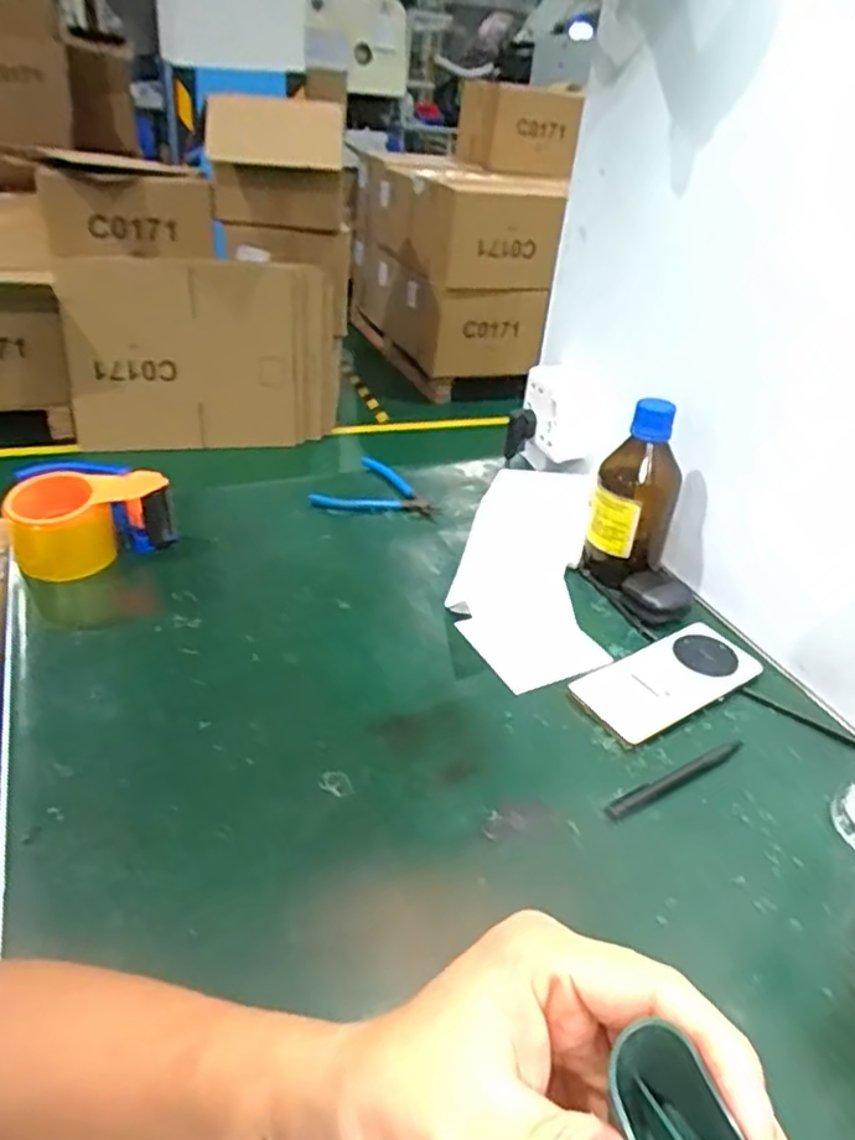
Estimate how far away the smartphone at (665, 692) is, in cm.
63.8
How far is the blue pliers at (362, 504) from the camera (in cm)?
91.4
